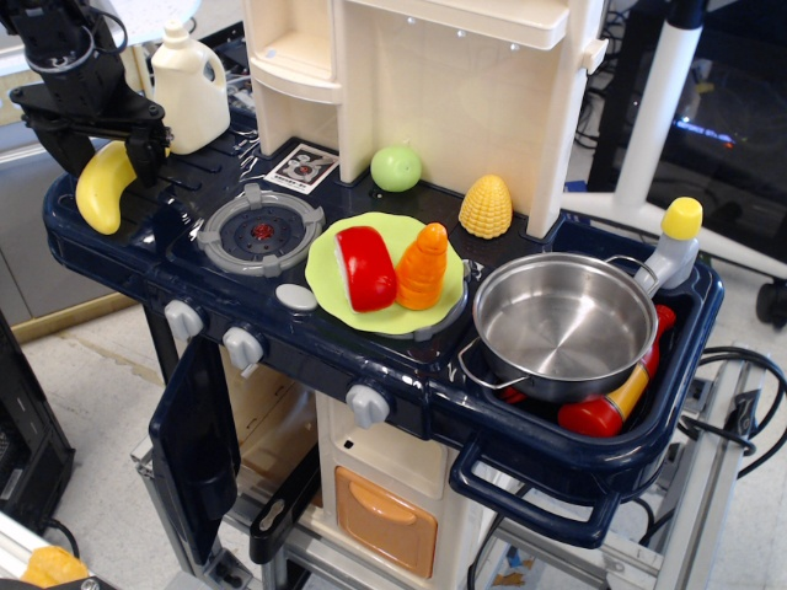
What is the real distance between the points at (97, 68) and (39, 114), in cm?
6.3
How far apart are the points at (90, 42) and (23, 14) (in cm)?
4.3
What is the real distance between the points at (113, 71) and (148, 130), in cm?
4.2
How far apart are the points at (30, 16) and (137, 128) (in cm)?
9.3
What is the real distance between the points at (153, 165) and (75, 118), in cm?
5.5
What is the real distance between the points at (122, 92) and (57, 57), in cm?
5.5
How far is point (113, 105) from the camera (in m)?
0.478
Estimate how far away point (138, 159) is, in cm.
49.5
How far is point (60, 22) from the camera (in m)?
0.413
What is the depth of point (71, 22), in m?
0.423
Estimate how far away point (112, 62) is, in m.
0.475
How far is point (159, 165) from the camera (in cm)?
53.0
